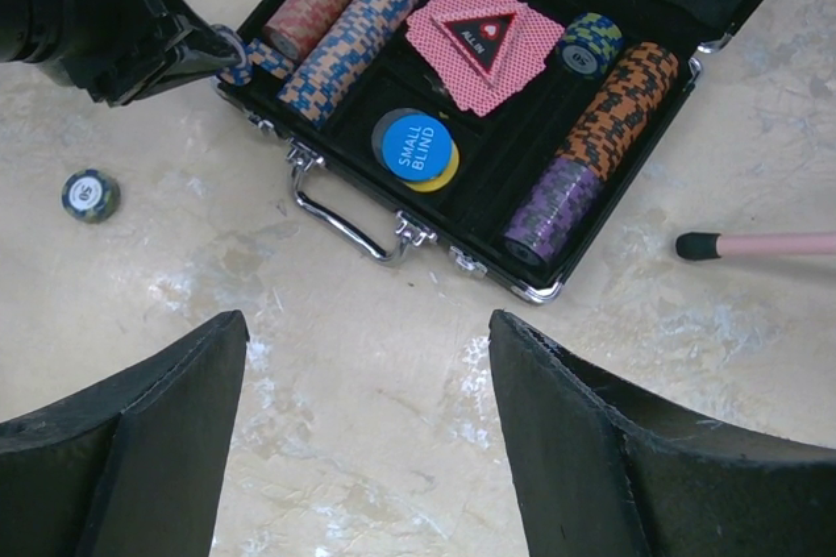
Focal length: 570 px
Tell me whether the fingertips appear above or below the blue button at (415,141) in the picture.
The fingertips appear below the blue button at (415,141) in the picture.
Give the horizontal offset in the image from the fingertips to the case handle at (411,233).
It comes to 3.0cm to the right.
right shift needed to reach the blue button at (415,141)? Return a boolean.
True
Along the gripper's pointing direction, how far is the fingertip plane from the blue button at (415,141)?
The blue button at (415,141): 25.8cm.
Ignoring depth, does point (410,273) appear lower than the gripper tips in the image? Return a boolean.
False.
